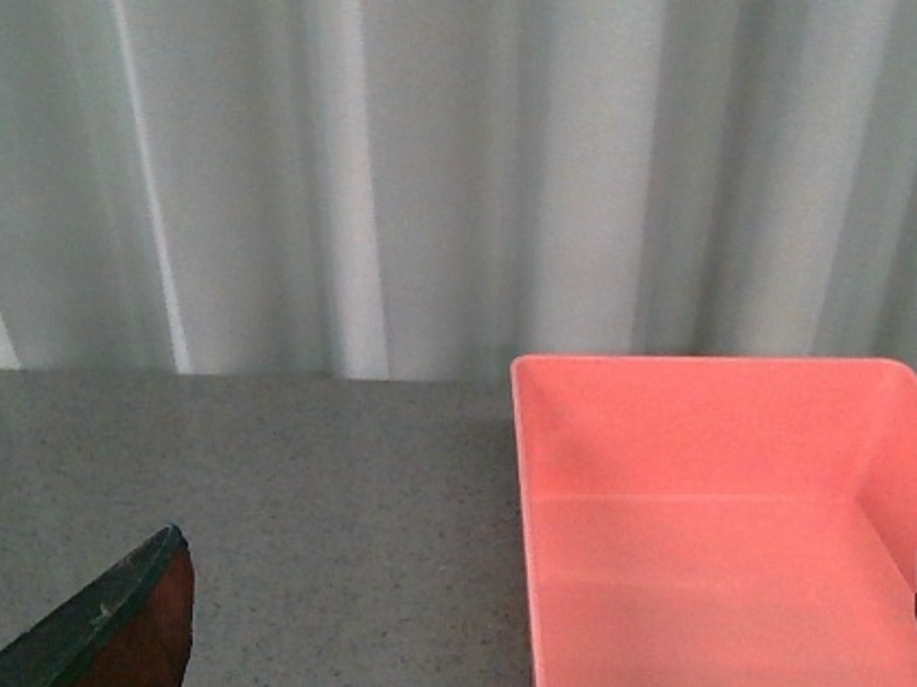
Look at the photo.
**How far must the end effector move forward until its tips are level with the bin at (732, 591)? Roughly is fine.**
12 in

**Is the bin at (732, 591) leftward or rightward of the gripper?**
Right

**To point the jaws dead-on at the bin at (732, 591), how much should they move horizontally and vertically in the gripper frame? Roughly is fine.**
Right 6 in and down 12 in

